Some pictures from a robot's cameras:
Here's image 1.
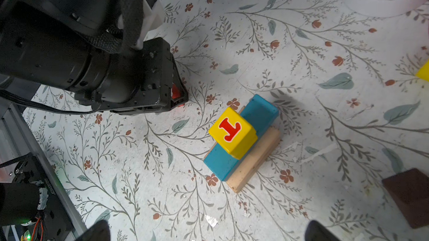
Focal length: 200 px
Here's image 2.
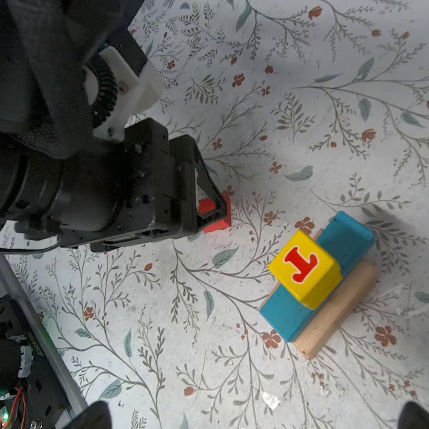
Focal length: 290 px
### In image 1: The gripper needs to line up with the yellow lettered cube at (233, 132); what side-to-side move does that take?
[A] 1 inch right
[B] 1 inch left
[A]

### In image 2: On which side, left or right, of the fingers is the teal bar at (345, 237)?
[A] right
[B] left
[A]

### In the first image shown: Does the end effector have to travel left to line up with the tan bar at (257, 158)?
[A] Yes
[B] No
[B]

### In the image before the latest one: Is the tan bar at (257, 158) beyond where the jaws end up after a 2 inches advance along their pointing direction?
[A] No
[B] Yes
[B]

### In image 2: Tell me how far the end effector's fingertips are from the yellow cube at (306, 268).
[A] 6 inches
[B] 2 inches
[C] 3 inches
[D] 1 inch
[C]

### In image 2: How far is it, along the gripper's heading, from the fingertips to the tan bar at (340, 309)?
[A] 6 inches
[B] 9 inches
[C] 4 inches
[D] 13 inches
[C]

